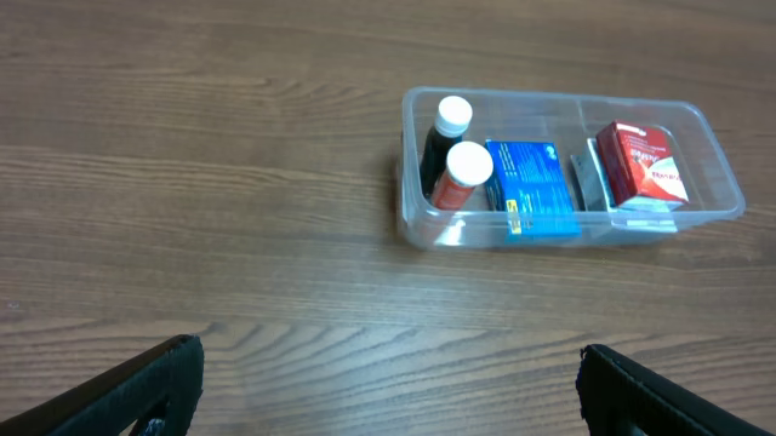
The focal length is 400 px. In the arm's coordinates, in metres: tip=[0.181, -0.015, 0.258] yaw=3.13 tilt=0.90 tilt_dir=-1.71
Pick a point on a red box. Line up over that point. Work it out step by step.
Red box: pixel (637, 158)
Going straight down, the gripper lands at: (336, 389)
Error right in the picture ~ 0.279 m
Error up in the picture ~ 0.212 m
Picture right, in the arm's axes = (cos(yaw), sin(yaw)) = (cos(3.13), sin(3.13)) = (-1.000, 0.012)
Picture up, in the arm's axes = (-sin(yaw), cos(yaw)) = (-0.012, -1.000)
Move = error right * picture right + error up * picture up = 0.279 * (-1.000, 0.012) + 0.212 * (-0.012, -1.000) = (-0.282, -0.209) m
Goal = tip + move = (0.181, -0.015) + (-0.282, -0.209) = (-0.101, -0.224) m
Distance to move = sqrt((-0.282)**2 + (-0.209)**2) = 0.351 m
Lined up to begin with (within 0.02 m)? 0.351 >= 0.02, so no
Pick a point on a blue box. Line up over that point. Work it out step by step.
Blue box: pixel (526, 188)
Going straight down, the gripper lands at: (336, 389)
Error right in the picture ~ 0.179 m
Error up in the picture ~ 0.191 m
Picture right, in the arm's axes = (cos(yaw), sin(yaw)) = (cos(3.13), sin(3.13)) = (-1.000, 0.012)
Picture up, in the arm's axes = (-sin(yaw), cos(yaw)) = (-0.012, -1.000)
Move = error right * picture right + error up * picture up = 0.179 * (-1.000, 0.012) + 0.191 * (-0.012, -1.000) = (-0.181, -0.189) m
Goal = tip + move = (0.181, -0.015) + (-0.181, -0.189) = (0.000, -0.204) m
Distance to move = sqrt((-0.181)**2 + (-0.189)**2) = 0.262 m
Lined up to begin with (within 0.02 m)? 0.262 >= 0.02, so no
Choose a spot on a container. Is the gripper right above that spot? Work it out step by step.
Container: pixel (559, 119)
Going straight down, the gripper lands at: (336, 389)
Error right in the picture ~ 0.210 m
Error up in the picture ~ 0.258 m
Picture right, in the arm's axes = (cos(yaw), sin(yaw)) = (cos(3.13), sin(3.13)) = (-1.000, 0.012)
Picture up, in the arm's axes = (-sin(yaw), cos(yaw)) = (-0.012, -1.000)
Move = error right * picture right + error up * picture up = 0.210 * (-1.000, 0.012) + 0.258 * (-0.012, -1.000) = (-0.213, -0.255) m
Goal = tip + move = (0.181, -0.015) + (-0.213, -0.255) = (-0.032, -0.270) m
Distance to move = sqrt((-0.213)**2 + (-0.255)**2) = 0.332 m
Lined up (within 0.02 m)? 0.332 >= 0.02, so no
